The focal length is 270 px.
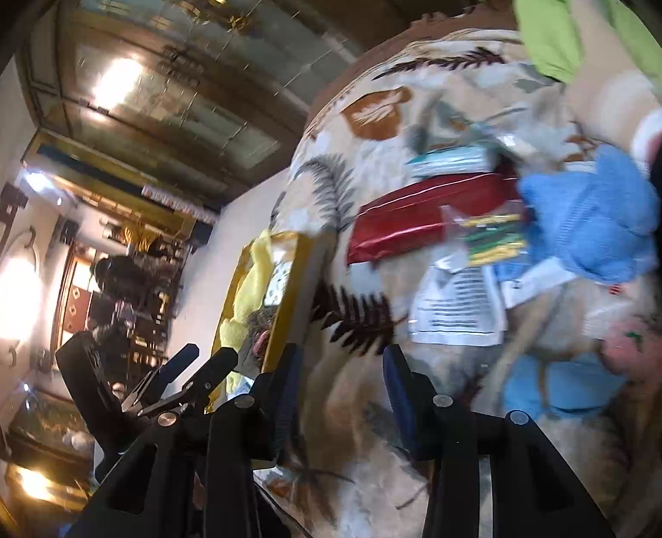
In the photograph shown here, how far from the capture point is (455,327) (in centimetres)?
18.5

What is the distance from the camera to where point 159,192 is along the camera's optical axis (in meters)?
2.119

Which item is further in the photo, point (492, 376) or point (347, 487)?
point (347, 487)

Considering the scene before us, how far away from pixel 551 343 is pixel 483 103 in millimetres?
256

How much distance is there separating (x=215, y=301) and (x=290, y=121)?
132.6 centimetres

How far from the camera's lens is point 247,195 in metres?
2.075

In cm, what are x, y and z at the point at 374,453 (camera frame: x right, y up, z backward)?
(3.9, -17.1, -20.2)

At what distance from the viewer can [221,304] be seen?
67.39 inches

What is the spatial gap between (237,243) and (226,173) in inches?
23.98

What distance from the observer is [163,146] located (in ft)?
5.315

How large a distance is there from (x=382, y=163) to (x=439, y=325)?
0.206 m

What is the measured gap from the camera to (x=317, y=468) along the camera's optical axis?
0.775ft

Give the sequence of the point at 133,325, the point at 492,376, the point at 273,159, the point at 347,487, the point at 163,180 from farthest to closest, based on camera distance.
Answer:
the point at 133,325
the point at 163,180
the point at 273,159
the point at 347,487
the point at 492,376

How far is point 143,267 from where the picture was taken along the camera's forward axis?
8.893 ft

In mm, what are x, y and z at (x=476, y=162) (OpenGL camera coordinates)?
(114, 86, -177)

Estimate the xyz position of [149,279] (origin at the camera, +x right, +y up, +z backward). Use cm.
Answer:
(-221.7, -10.3, -270.7)

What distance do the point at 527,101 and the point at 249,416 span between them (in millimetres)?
328

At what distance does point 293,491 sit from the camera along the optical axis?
0.243m

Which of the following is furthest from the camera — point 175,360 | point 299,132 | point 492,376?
point 299,132

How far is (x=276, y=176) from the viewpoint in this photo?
5.751 feet

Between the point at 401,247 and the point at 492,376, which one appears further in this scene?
the point at 401,247

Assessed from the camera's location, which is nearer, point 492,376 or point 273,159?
point 492,376

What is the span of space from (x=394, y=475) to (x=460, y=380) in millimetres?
109
